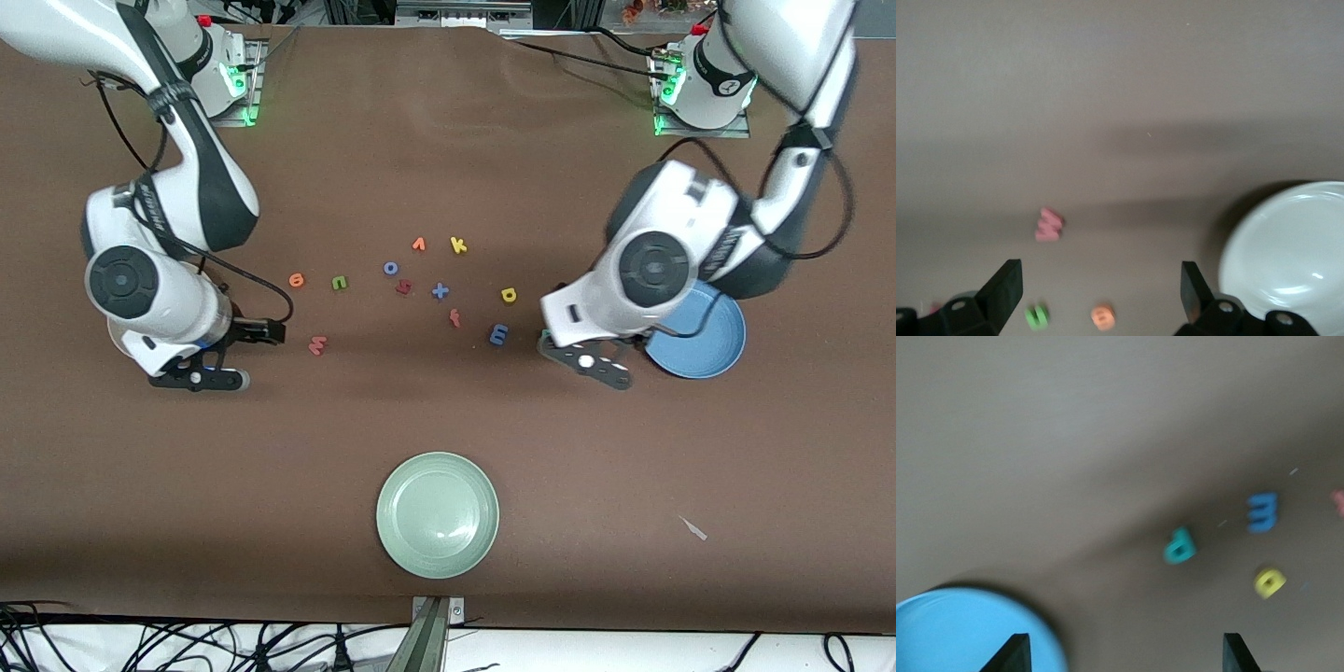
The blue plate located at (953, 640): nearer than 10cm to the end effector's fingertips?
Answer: Nope.
